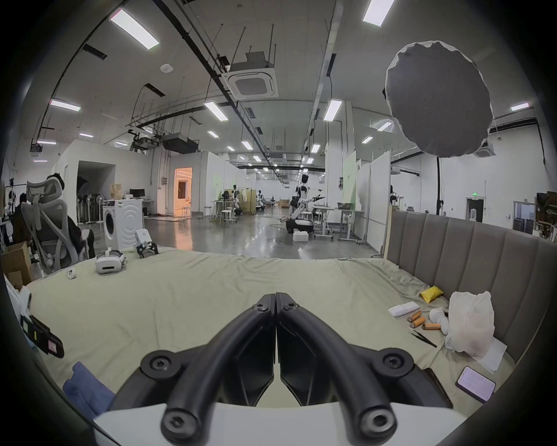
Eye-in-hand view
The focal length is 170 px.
Seen from the camera, the surface at (389, 123) lies at a depth of 5.24 m.
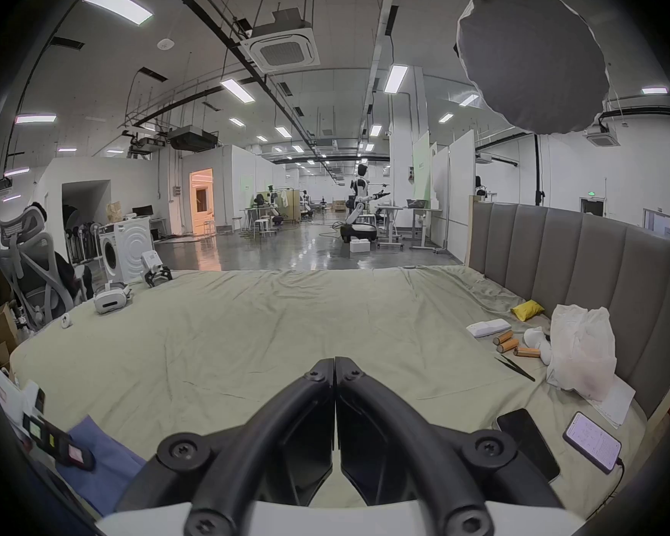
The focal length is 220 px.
Seen from the camera, the surface at (317, 153) lies at a depth of 6.75 m.
